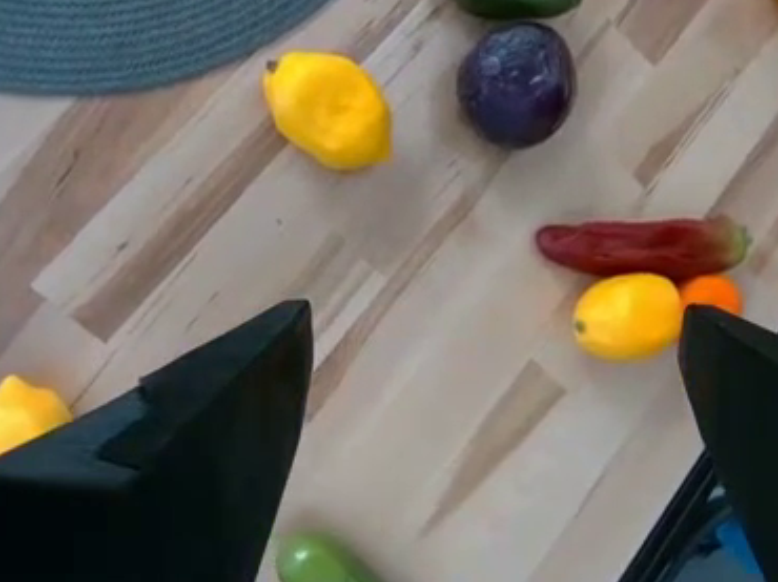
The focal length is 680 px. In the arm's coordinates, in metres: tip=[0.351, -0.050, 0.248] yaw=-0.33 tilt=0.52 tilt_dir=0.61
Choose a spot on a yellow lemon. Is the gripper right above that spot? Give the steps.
Yellow lemon: pixel (627, 309)
Where the gripper would land: (313, 284)
Gap right in the picture ≈ 0.162 m
Gap up in the picture ≈ -0.014 m
Picture right, in the arm's axes = (cos(yaw), sin(yaw)) = (cos(-0.33), sin(-0.33)) = (0.946, -0.324)
Picture up, in the arm's axes = (-sin(yaw), cos(yaw)) = (0.324, 0.946)
Move = gap right · picture right + gap up · picture up = 0.162 · (0.946, -0.324) + (-0.014) · (0.324, 0.946) = (0.149, -0.066) m
New position = tip + move = (0.351, -0.050) + (0.149, -0.066) = (0.500, -0.116) m
Distance to move = √(0.149² + (-0.066)²) = 0.163 m
Lined up (within 0.02 m)? 0.163 ≥ 0.02, so no
